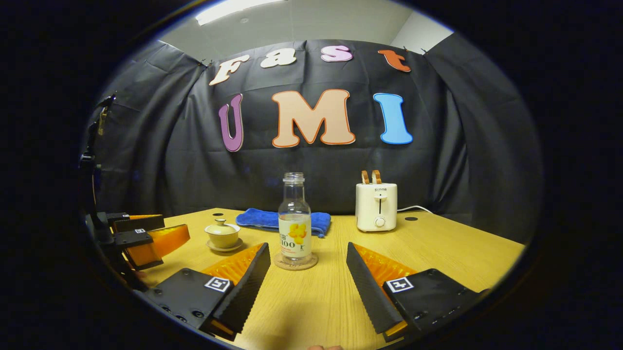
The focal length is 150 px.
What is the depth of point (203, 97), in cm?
75.1
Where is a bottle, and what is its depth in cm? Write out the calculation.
Position in the image: (295, 212)
Opposite edges: (278, 219), (310, 218)
Apparent size = sqrt((310 - 278)^2 + (219 - 218)^2) = 32 px
Real size: about 6.1 cm
Distance from the camera = focal length * real size / apparent size = 150 * 6.1 / 32 = 28.6 cm
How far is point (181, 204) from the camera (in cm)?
81.6
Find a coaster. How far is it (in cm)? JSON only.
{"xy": [278, 259], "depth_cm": 30.8}
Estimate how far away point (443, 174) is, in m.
0.613
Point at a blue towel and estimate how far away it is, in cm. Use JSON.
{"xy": [260, 219], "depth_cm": 54.0}
